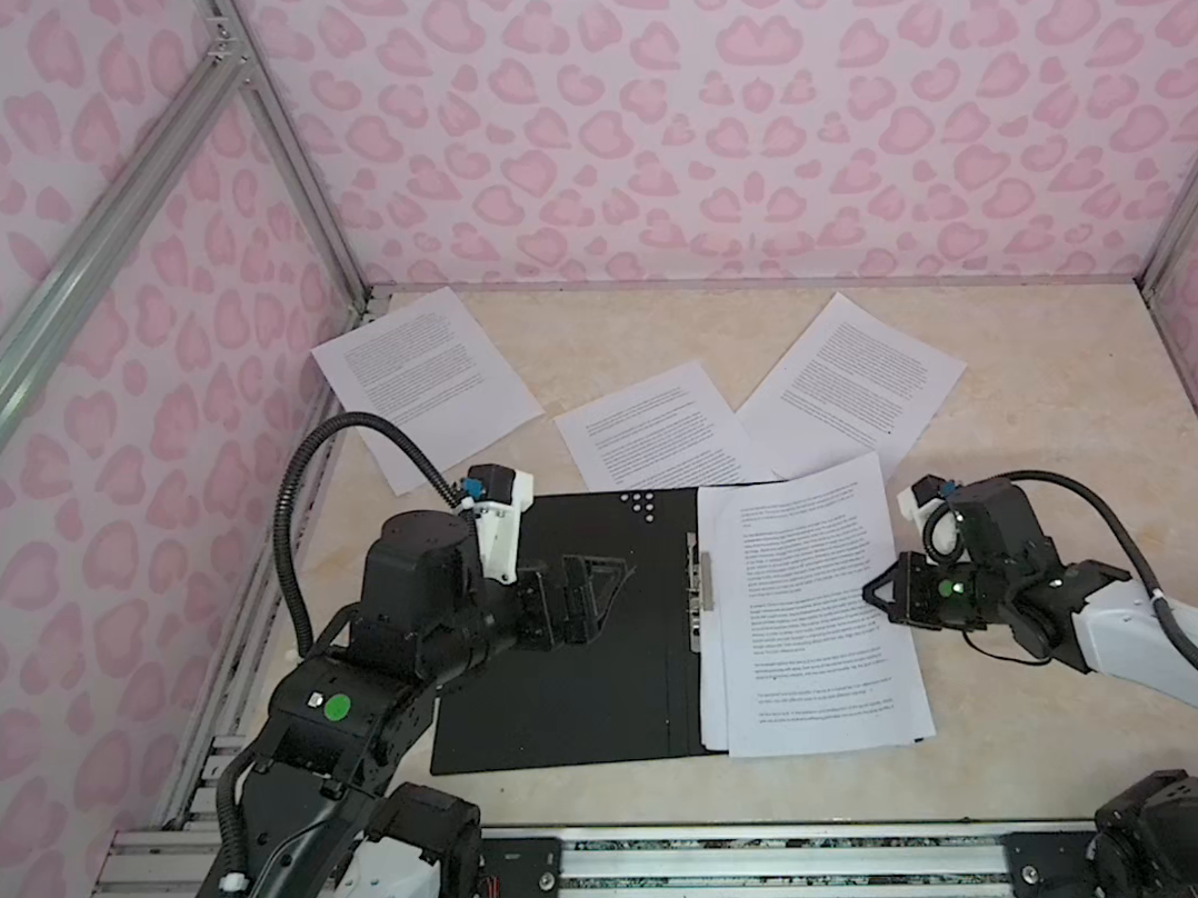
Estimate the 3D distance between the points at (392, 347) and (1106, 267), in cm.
105.6
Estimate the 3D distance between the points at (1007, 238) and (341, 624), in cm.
101.0
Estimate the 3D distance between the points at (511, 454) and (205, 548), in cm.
34.8
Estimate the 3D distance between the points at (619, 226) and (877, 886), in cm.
84.6
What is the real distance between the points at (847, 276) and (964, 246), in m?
0.17
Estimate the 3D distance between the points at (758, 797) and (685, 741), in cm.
8.6
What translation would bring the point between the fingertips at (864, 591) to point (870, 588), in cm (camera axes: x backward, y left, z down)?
1.3, -0.5, -0.7
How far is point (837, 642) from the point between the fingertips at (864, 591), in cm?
6.0
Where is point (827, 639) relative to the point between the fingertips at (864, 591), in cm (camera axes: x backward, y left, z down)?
0.0, 3.9, 5.1
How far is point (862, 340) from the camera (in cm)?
117.1
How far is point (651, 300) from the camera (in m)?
1.23
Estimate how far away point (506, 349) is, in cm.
116.4
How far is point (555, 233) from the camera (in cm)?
119.9
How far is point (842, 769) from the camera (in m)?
0.81
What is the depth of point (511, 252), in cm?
122.7
